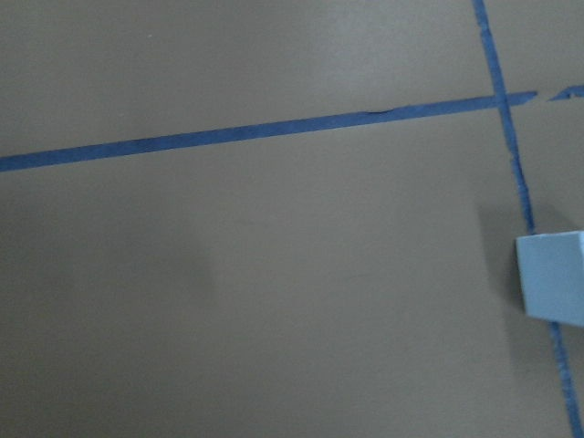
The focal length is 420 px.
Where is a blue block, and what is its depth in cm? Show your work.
Position in the image: (550, 257)
Edge pixels: (550, 234), (550, 319)
Apparent size = 319 − 234 = 85 px
True size ≈ 6.0 cm
Depth = focal length × true size ÷ apparent size = 420 × 6.0 ÷ 85 = 29.6 cm
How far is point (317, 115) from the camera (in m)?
0.314
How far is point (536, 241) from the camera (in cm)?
30.2
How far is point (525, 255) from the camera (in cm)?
31.3
